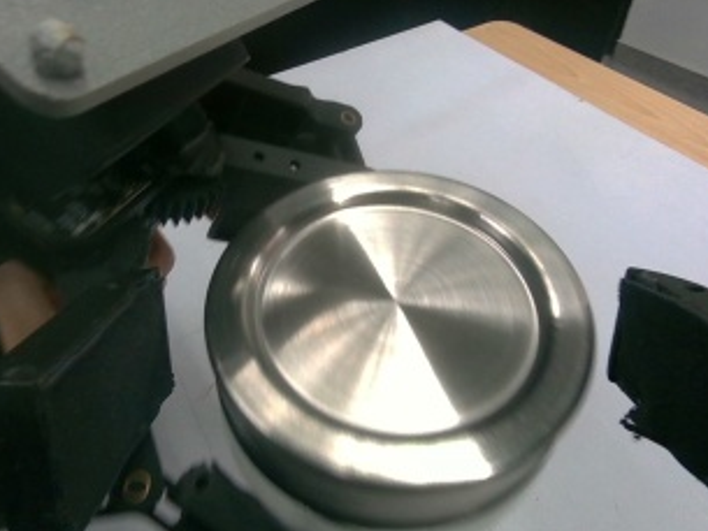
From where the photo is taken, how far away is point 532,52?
53.3 centimetres

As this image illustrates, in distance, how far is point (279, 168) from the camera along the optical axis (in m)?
0.120

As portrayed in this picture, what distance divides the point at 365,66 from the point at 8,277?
44.4 centimetres

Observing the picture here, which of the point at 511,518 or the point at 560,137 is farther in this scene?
the point at 560,137

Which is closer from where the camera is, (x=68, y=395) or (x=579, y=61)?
(x=68, y=395)

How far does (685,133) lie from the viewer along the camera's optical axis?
43.9cm

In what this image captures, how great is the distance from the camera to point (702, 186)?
1.195ft

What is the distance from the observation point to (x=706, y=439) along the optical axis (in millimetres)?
82

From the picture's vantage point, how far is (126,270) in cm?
9.5

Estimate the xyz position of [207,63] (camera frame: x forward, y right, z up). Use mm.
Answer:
(77, -23, 31)

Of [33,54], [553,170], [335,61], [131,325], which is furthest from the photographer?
[335,61]

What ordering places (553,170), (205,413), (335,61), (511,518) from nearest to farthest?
(511,518), (205,413), (553,170), (335,61)

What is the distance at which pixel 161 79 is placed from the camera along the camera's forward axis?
73 millimetres

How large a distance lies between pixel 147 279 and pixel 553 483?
21.5 centimetres

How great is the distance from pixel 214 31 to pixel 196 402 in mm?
232

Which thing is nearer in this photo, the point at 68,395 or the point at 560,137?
the point at 68,395

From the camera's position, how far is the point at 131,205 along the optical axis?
3.66 inches

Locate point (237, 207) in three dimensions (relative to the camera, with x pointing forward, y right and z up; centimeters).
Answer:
(12.3, -2.9, 1.4)

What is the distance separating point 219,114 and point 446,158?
0.288 meters

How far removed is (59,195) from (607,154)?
1.316 feet

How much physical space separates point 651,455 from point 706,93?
5.750 feet

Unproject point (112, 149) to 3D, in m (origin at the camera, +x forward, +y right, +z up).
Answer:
(0.072, -0.035, 0.017)

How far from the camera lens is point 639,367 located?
3.77 inches
